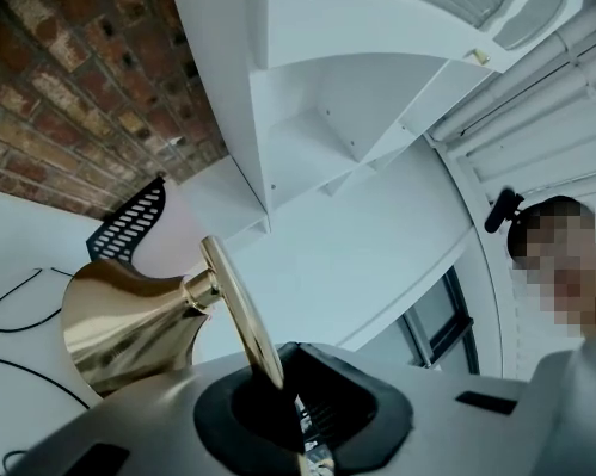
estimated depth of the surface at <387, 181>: 1053 millimetres.
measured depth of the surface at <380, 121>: 371 millimetres.
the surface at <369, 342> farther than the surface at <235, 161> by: 746 millimetres.
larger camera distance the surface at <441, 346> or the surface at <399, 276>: The surface at <441, 346>.
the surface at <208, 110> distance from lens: 406 millimetres.
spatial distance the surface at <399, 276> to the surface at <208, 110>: 1199 millimetres.
